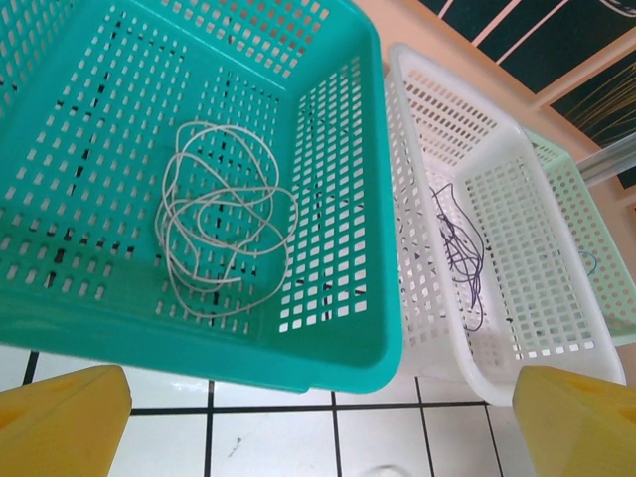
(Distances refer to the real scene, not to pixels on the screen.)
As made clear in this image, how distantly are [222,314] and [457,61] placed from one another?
48.6 cm

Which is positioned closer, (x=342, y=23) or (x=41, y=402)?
(x=41, y=402)

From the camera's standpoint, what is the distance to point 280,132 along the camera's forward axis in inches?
15.32

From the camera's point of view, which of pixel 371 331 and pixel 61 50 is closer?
pixel 371 331

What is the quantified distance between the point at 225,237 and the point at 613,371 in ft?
1.27

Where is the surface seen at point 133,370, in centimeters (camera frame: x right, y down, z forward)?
(-10.9, 7.7, 23.2)

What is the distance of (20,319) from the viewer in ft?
0.41

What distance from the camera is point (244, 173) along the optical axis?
0.34m

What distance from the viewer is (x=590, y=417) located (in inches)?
2.74

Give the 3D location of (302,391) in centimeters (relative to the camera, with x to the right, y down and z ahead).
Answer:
(-0.6, 6.7, 17.5)

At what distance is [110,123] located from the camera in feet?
0.94

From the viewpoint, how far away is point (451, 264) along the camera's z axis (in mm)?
464

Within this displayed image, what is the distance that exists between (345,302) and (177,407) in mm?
121

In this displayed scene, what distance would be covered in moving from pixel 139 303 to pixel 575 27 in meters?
0.62

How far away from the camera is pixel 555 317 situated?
42.1 centimetres

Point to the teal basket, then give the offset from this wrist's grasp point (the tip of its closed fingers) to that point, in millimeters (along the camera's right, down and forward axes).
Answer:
(199,343), offset (-48, 6, 61)

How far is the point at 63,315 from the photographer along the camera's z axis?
13.2 cm

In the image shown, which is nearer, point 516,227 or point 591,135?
point 516,227
